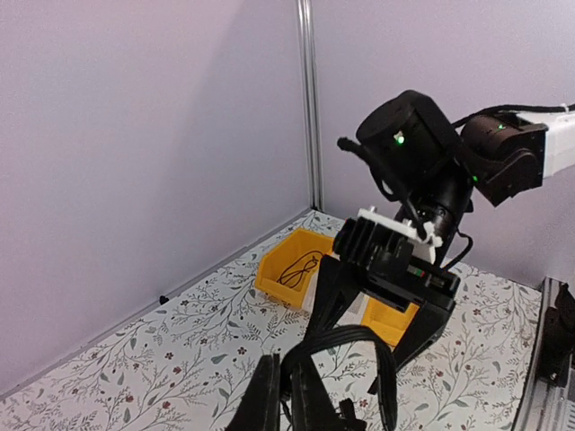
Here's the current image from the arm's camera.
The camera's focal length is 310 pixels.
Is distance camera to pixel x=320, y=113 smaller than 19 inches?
No
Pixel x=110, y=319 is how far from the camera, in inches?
About 22.9 inches
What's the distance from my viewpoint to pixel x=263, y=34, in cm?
About 67.2 centimeters
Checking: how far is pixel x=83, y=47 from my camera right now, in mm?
About 400 millimeters
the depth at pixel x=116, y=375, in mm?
About 462 millimeters
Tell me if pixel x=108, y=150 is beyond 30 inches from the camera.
No
